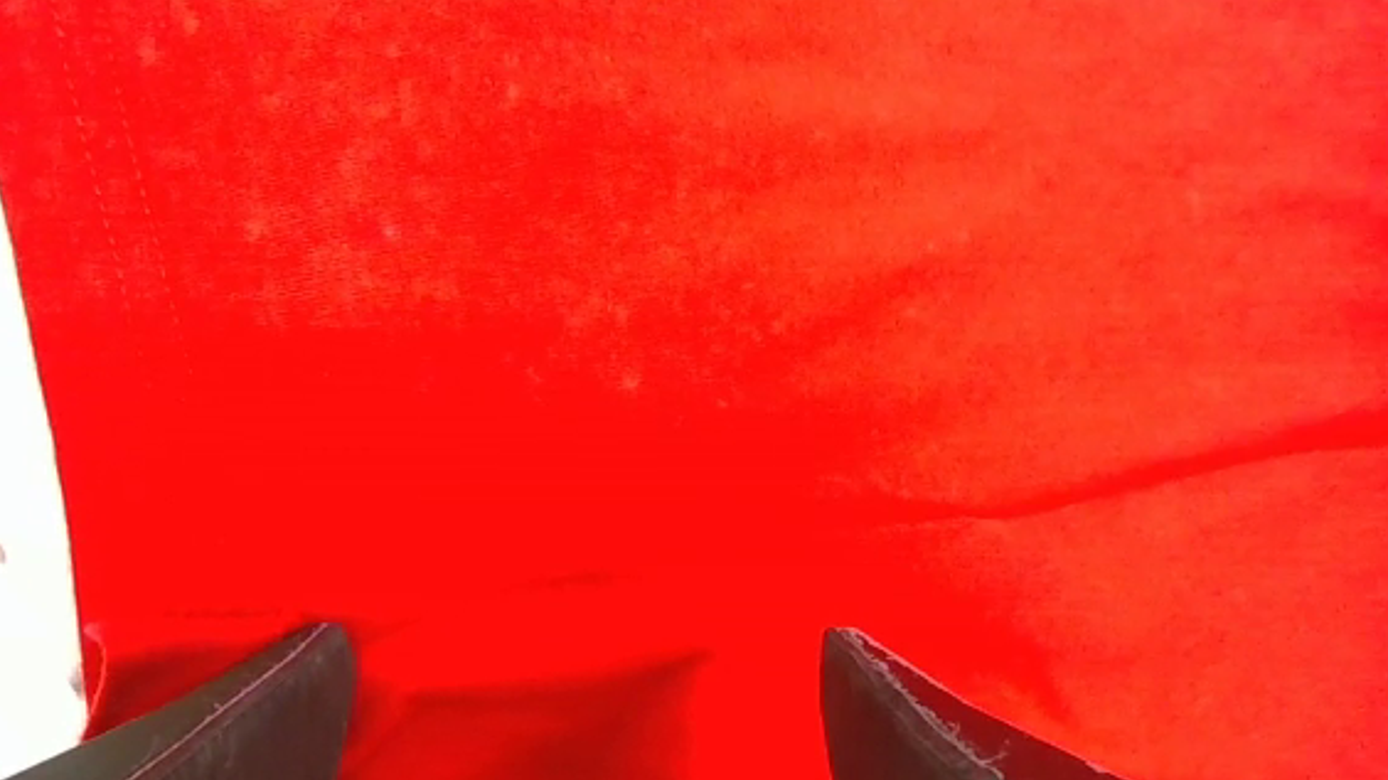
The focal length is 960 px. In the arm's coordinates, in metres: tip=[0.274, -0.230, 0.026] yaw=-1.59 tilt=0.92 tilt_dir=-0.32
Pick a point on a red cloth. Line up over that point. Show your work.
Red cloth: at (594, 298)
Spot straight below the gripper: (560, 643)
Error right in the image ≈ 0.004 m
Error up in the image ≈ 0.056 m
Image right, in the arm's axes = (cos(yaw), sin(yaw)) = (cos(-1.59), sin(-1.59)) = (-0.019, -1.000)
Image up, in the arm's axes = (-sin(yaw), cos(yaw)) = (1.000, -0.019)
Move = error right × image right + error up × image up = 0.004 × (-0.019, -1.000) + 0.056 × (1.000, -0.019) = (0.056, -0.005) m
New position = tip + move = (0.274, -0.230) + (0.056, -0.005) = (0.330, -0.235) m
Length of the move = √(0.056² + (-0.005)²) = 0.056 m
Lined up already (within 0.02 m)? 0.056 ≥ 0.02, so no
